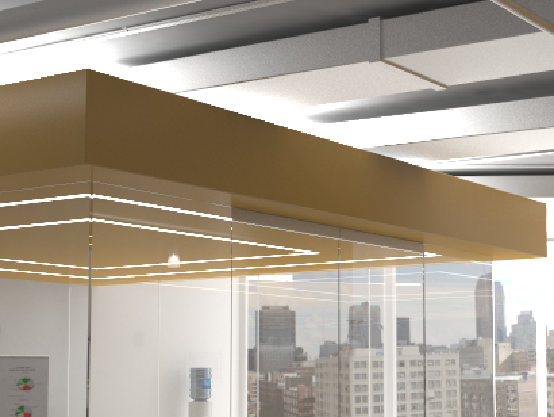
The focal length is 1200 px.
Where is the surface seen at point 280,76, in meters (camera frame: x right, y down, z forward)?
(0.03, -1.03, 9.55)

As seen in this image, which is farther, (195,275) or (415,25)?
(195,275)

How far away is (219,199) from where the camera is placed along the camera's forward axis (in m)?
10.5

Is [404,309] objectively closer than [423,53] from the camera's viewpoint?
No

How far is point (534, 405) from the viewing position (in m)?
21.9

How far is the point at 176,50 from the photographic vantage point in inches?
407

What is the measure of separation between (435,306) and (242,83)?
4.93 metres

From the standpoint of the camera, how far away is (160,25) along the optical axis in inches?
374

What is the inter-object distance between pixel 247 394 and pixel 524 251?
5133 millimetres

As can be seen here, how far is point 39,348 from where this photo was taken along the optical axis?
9.67 m

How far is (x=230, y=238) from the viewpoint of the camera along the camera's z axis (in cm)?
1084

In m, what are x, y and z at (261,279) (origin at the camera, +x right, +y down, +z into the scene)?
(-0.14, 0.66, 11.17)

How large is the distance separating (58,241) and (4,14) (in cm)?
219

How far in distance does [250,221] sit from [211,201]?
67cm

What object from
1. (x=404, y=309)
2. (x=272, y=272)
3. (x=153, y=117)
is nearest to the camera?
(x=153, y=117)

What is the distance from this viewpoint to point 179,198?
407 inches

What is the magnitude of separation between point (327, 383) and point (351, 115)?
9.34ft

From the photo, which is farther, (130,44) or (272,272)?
(272,272)

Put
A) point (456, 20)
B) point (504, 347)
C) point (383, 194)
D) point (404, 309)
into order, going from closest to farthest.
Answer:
point (456, 20) < point (383, 194) < point (404, 309) < point (504, 347)

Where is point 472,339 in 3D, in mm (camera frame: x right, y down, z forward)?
(2367, 1582, 14362)

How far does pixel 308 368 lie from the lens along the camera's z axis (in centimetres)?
1164

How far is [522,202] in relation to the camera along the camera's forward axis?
1465 cm

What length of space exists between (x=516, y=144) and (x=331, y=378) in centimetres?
296
